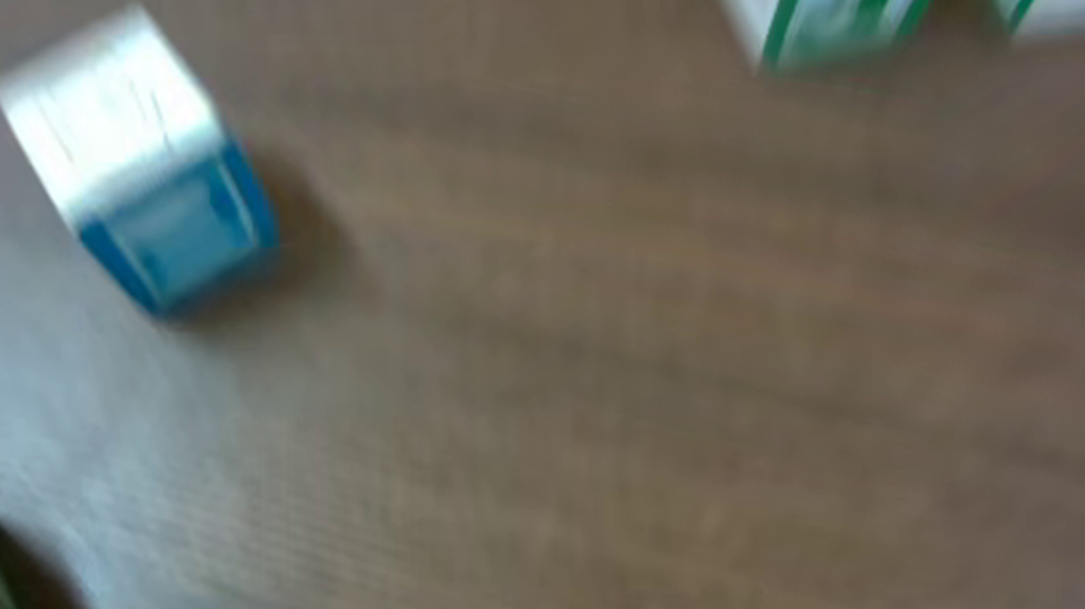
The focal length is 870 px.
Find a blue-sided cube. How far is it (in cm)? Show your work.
Position in the image: (131, 147)
Edges: (58, 211), (216, 118)
Size in pixels = √((216 - 58)² + (211 - 118)²) = 183 px
Actual size ≈ 2.9 cm
Depth = focal length × actual size / size in pixels = 870 × 2.9 / 183 = 13.8 cm
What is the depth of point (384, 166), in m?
0.17
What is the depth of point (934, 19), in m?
0.16
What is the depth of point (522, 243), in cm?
15.6
